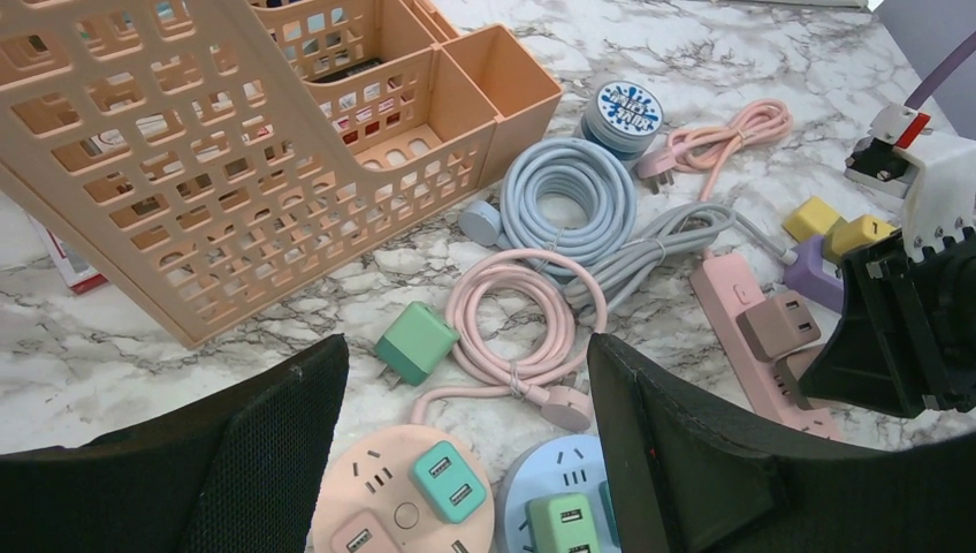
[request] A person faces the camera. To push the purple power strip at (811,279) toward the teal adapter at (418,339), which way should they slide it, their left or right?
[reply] Right
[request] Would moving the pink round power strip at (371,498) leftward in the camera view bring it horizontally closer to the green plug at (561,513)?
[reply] No
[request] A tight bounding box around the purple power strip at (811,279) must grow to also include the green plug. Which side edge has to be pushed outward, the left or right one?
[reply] Left
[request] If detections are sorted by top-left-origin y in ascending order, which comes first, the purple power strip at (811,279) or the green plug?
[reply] The purple power strip
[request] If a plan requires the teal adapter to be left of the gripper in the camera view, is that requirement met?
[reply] Yes
